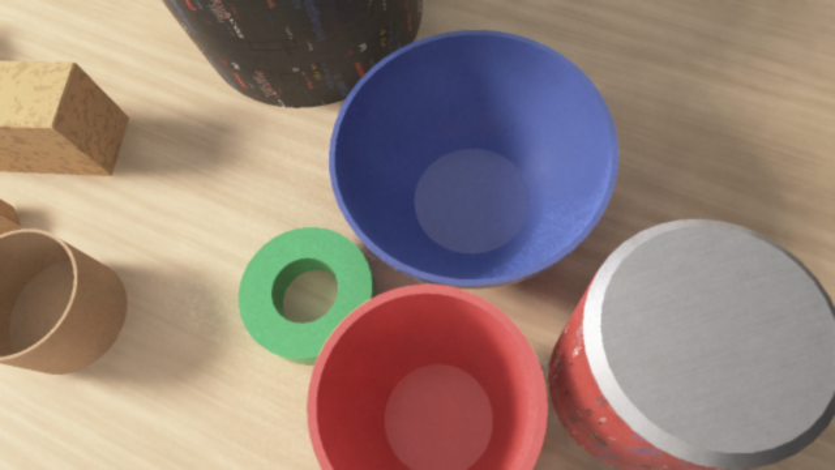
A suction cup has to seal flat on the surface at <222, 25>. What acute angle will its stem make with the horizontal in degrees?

2°

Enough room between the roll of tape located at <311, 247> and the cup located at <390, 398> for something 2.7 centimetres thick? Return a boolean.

false

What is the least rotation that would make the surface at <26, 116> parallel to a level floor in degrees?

0°

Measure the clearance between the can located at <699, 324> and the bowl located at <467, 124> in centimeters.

1.7 centimetres

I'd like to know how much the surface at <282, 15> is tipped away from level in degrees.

88°

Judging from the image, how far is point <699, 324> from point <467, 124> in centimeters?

17.5 centimetres

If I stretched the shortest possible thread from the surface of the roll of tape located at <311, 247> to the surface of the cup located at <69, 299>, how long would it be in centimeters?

6.5 centimetres

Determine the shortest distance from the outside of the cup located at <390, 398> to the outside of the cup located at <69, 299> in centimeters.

12.6 centimetres

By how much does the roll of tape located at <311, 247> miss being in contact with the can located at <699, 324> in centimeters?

8.5 centimetres

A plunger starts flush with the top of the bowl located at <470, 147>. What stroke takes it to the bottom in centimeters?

5.4 centimetres

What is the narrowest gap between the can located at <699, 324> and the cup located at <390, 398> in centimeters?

1.1 centimetres

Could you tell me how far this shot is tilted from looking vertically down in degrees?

22°

